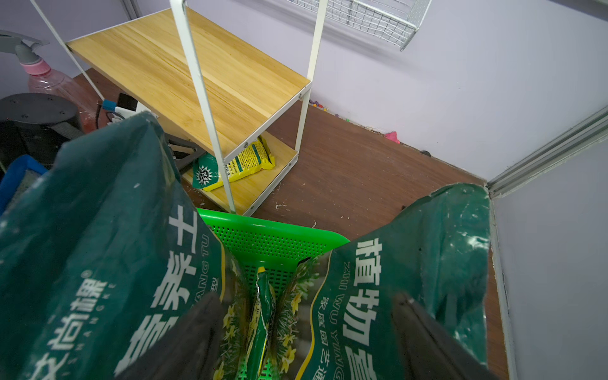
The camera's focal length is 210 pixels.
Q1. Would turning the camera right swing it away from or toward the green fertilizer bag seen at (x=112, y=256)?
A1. away from

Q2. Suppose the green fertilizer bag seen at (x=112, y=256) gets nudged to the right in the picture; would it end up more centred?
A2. yes

